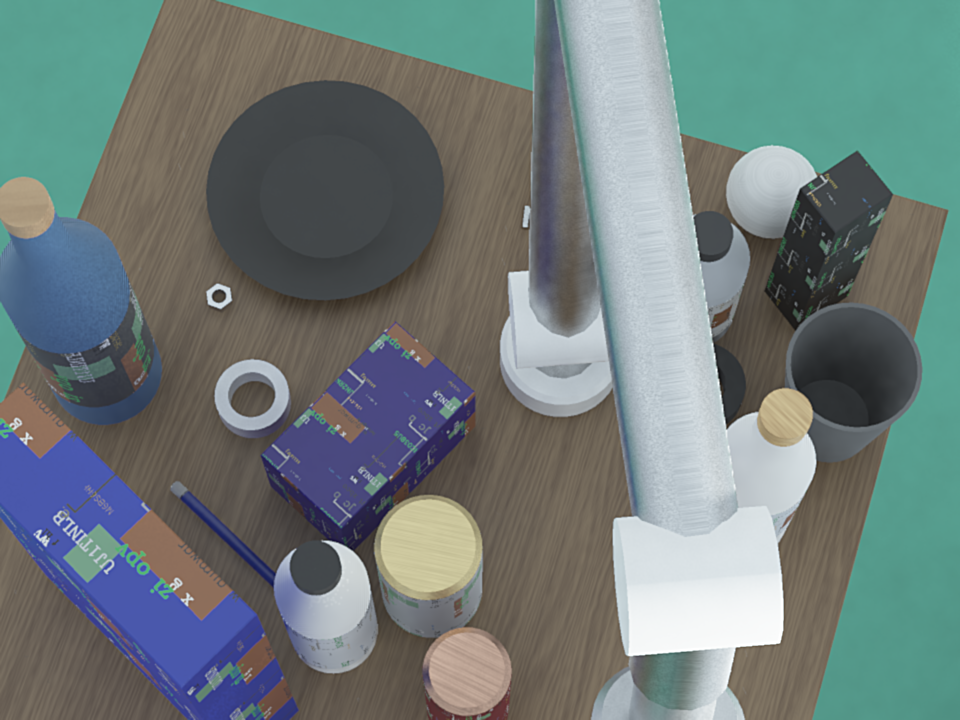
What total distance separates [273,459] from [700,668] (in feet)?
1.59

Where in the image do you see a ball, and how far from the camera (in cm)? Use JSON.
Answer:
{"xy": [767, 189], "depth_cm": 152.0}

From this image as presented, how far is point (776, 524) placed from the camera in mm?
1421

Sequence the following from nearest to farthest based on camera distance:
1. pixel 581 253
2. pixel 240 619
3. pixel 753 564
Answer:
pixel 753 564
pixel 240 619
pixel 581 253

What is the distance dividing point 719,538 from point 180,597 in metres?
0.34

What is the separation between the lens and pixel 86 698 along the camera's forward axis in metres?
1.47

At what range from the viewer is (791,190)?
1520 millimetres

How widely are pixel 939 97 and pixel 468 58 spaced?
52.2 cm

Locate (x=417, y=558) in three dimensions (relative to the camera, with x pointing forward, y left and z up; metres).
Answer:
(1.376, 0.038, -0.121)

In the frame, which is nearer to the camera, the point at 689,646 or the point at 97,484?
the point at 689,646

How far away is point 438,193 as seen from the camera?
156.6 cm

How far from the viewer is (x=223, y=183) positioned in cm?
157.1

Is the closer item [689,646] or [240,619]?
[689,646]

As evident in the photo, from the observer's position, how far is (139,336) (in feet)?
4.75

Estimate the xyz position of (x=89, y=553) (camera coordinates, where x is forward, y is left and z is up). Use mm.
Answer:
(1199, 207, -103)

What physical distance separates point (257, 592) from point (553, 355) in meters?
0.26

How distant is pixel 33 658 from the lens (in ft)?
4.85

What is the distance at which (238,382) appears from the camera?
60.28 inches
